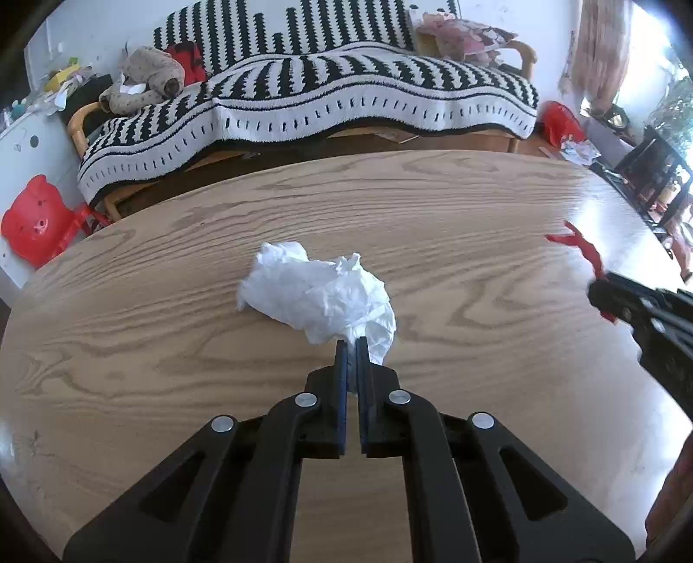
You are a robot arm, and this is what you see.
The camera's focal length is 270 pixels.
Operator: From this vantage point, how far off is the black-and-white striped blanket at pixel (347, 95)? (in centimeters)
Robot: The camera sees the black-and-white striped blanket at pixel (347, 95) at a depth of 57.7 centimeters.
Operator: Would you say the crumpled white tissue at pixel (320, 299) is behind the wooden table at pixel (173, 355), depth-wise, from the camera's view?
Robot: No.
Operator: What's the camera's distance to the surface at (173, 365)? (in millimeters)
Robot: The camera sees the surface at (173, 365) at a depth of 144 millimeters.
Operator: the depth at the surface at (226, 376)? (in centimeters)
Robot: Along the camera's viewing axis, the surface at (226, 376) is 14.1 centimeters out.
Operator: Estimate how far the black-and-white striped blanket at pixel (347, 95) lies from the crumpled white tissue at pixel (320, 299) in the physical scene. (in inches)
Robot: The Euclidean distance from the crumpled white tissue at pixel (320, 299) to the black-and-white striped blanket at pixel (347, 95) measures 26.5 inches.
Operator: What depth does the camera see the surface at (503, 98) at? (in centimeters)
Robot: The surface at (503, 98) sits 59.8 centimeters from the camera.
